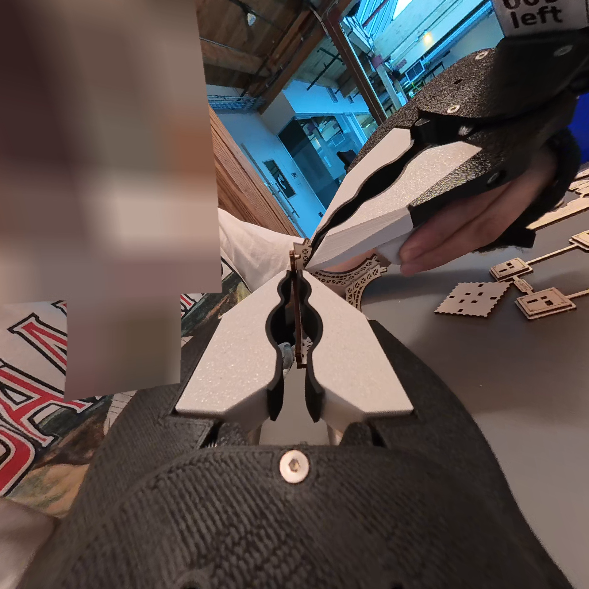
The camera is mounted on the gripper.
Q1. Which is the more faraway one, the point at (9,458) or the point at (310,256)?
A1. The point at (9,458)

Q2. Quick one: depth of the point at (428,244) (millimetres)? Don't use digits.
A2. One hundred forty-nine millimetres

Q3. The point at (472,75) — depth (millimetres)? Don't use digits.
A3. One hundred thirty-four millimetres

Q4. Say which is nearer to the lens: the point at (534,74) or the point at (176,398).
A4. The point at (176,398)

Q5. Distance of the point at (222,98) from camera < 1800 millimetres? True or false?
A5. False

